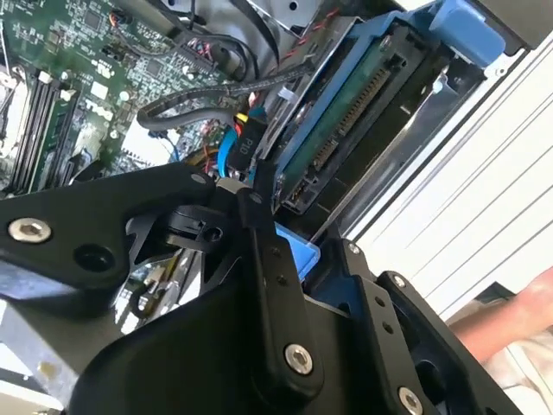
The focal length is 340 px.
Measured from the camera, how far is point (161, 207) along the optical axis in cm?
9.5

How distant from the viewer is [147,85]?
1.024 ft

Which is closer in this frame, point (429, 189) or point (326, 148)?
point (326, 148)

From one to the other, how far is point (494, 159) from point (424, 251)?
0.127 m

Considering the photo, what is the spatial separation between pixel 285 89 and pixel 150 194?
0.535ft

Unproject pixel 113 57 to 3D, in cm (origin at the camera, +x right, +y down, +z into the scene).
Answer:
(-14.3, -13.1, 30.0)

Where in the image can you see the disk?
(346, 129)

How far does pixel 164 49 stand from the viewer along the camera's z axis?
0.298m

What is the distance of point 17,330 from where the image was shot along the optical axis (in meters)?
0.062

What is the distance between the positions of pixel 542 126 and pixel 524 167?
0.140 ft

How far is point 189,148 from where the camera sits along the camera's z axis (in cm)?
33.7

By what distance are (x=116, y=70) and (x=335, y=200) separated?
243mm

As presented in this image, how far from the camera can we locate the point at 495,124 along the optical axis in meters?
0.333

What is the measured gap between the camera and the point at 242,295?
0.084 metres

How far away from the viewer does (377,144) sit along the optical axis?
0.173m

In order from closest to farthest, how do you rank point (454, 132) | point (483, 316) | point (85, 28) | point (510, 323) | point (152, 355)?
point (152, 355), point (454, 132), point (85, 28), point (510, 323), point (483, 316)

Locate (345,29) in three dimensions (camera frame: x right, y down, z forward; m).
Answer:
(0.036, -0.090, 0.174)

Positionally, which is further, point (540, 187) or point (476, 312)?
point (476, 312)
